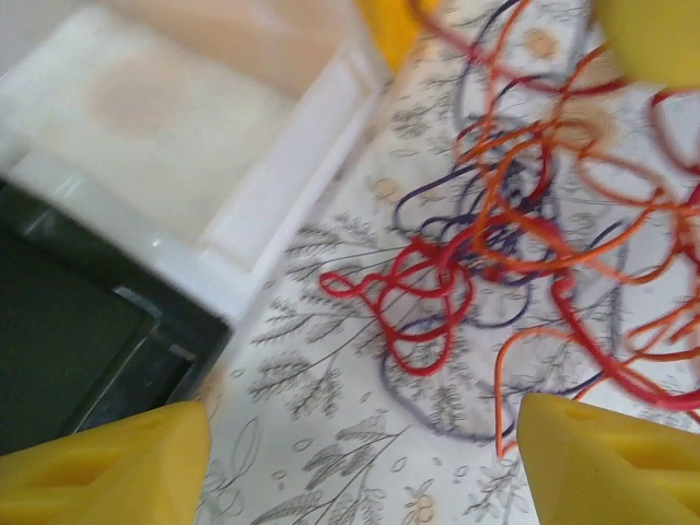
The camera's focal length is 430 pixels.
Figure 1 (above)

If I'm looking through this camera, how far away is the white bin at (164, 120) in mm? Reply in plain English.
The depth at the white bin at (164, 120) is 199 mm.
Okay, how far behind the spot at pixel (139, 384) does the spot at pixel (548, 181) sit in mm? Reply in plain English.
The range offset of the spot at pixel (548, 181) beyond the spot at pixel (139, 384) is 78 mm.
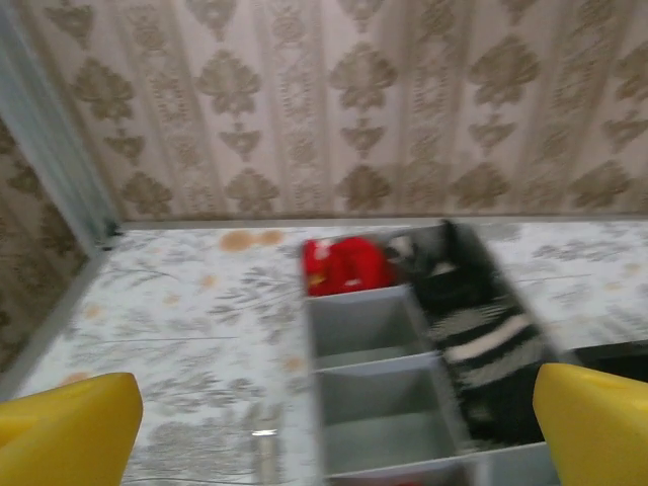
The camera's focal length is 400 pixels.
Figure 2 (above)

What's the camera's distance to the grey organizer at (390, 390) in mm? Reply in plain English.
The grey organizer at (390, 390) has a depth from the camera of 267 mm.
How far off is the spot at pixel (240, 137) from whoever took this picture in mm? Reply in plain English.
The spot at pixel (240, 137) lies at roughly 458 mm from the camera.
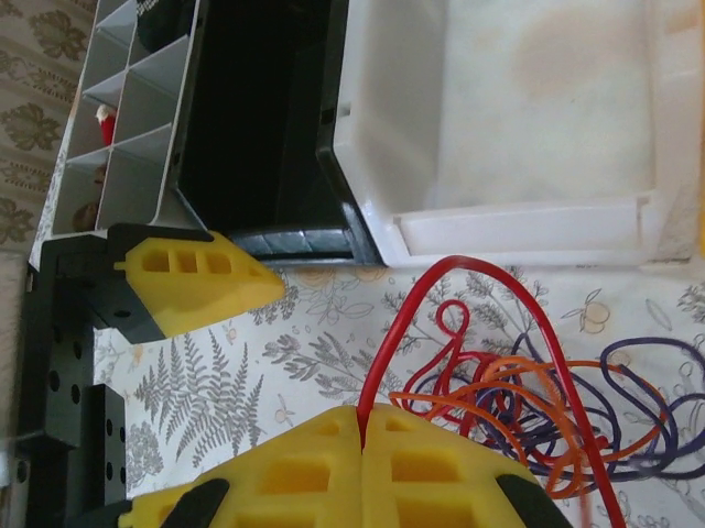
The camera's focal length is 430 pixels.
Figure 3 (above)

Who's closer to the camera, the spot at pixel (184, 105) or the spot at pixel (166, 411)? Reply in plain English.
Between the spot at pixel (184, 105) and the spot at pixel (166, 411), the one that comes first in depth is the spot at pixel (184, 105).
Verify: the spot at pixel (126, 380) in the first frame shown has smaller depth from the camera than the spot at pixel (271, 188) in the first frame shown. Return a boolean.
true
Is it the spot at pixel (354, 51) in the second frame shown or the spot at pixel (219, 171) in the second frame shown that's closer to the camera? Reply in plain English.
Looking at the spot at pixel (354, 51) in the second frame shown and the spot at pixel (219, 171) in the second frame shown, the camera sits closer to the spot at pixel (354, 51) in the second frame shown.
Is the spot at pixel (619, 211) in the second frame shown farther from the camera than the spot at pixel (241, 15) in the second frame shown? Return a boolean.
true
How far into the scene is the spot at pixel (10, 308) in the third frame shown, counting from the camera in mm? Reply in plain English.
The spot at pixel (10, 308) in the third frame shown sits 138 mm from the camera.
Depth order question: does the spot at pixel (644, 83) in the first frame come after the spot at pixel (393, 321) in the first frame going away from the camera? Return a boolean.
false
